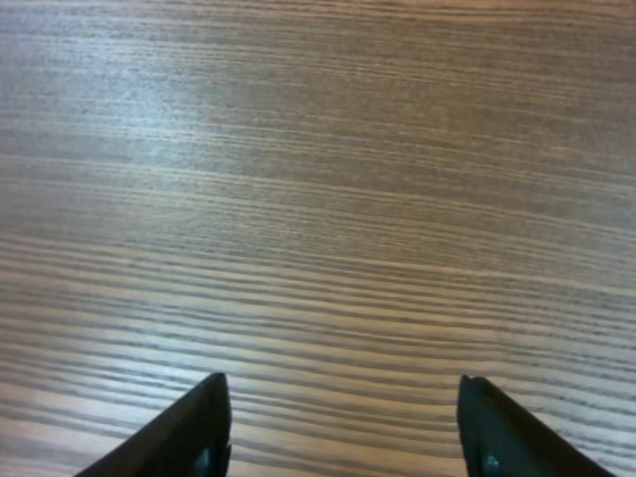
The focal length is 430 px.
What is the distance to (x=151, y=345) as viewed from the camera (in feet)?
0.829

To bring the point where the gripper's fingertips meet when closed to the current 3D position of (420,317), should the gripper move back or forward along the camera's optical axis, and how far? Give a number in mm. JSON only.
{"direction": "forward", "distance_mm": 124}

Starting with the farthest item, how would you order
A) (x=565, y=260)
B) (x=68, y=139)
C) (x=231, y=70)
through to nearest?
(x=68, y=139), (x=231, y=70), (x=565, y=260)

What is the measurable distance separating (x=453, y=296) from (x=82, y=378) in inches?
8.69

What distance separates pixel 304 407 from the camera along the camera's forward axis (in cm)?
23.9

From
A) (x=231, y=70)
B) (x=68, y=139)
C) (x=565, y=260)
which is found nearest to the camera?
(x=565, y=260)

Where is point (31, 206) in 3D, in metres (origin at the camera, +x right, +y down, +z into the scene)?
(-0.161, -0.018, 0.256)

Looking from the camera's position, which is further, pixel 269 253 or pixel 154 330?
pixel 154 330

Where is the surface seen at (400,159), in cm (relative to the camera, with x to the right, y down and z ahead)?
(4.1, -3.9, 21.0)

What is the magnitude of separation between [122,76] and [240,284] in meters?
0.126

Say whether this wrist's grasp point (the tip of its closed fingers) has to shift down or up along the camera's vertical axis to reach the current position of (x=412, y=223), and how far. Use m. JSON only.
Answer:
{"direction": "up", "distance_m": 0.042}

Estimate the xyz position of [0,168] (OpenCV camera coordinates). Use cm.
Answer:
(-17.8, -3.9, 25.6)

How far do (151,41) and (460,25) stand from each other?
0.511 feet

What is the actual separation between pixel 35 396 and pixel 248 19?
254 mm

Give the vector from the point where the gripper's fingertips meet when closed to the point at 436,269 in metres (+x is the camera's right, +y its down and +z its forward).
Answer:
(0.053, -0.019, 0.119)

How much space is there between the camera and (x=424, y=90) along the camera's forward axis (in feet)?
0.667

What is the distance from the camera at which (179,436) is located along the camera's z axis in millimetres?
69

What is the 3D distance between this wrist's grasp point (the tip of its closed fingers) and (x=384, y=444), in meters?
0.161

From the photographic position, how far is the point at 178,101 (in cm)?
22.9

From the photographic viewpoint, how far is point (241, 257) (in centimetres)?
23.4

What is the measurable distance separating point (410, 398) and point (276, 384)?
0.074m

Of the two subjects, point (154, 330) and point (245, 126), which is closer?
point (245, 126)

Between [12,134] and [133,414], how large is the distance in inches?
6.80

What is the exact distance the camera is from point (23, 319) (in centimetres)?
26.8

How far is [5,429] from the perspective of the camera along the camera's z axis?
0.282 meters

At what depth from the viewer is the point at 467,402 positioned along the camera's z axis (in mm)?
90
